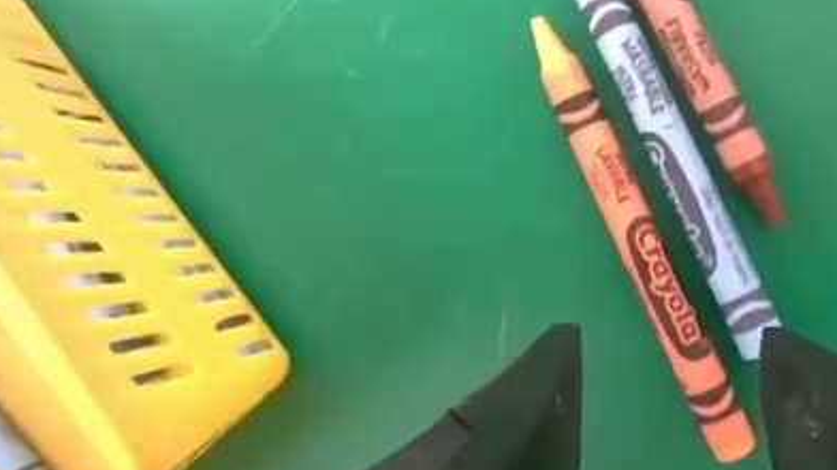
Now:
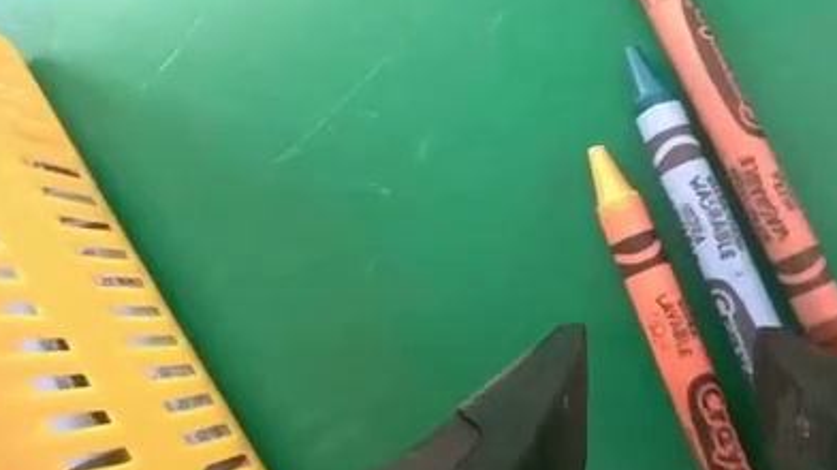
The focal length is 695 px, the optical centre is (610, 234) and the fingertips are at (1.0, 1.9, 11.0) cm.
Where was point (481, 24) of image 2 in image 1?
out of view
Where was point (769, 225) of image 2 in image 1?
[694, 79]
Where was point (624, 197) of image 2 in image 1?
[564, 62]
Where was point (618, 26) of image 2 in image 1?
out of view
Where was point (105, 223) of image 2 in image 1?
[97, 115]
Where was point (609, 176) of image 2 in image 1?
[550, 43]
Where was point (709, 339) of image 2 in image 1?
[645, 186]
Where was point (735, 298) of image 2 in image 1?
[666, 148]
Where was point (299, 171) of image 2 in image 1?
[271, 59]
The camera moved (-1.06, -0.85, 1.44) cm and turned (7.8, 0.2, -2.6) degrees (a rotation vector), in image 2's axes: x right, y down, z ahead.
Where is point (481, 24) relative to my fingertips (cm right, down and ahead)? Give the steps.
Match in image 1: out of view, so can't triangulate
Estimated depth ~ 13.3 cm
Right of the camera = (x - centre x) * depth / focal length = (481 - 610) * 13.3 / 695 = -2.5 cm
Down from the camera = (y - centre y) * depth / focal length = (24 - 234) * 13.3 / 695 = -4.0 cm
From the fingertips = (right, down, depth) - fingertips = (-2.5, -4.0, 13.3) - (1.0, 1.9, 11.0) = (-3.5, -5.9, 2.3) cm
Between the fingers? no
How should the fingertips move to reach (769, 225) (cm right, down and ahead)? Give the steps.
Match in image 1: (694, 79)
Lens distortion: small
Without the rotation = (694, 79) rotated by (-7.8, -0.2, 2.6) degrees = (695, 180)
Parallax in x = 695 - 769 = -74 px
Pixels from centre = 695 - 610 = 85 px
Depth = (focal length * move right - pixels from centre * move ahead) / parallax = (695 * (-1.06) - 85 * 1.44) / (-74) = (-736.7 - 122.4) / (-74) = -859.1 / (-74) = 11.6 cm
Right of the camera = (x - centre x) * depth / focal length = (769 - 610) * 11.6 / 695 = 2.7 cm
Down from the camera = (y - centre y) * depth / focal length = (225 - 234) * 11.6 / 695 = -0.2 cm
From the fingertips = (right, down, depth) - fingertips = (2.7, -0.2, 11.6) - (1.0, 1.9, 11.0) = (1.7, -2.1, 0.6) cm
Between the fingers? maybe
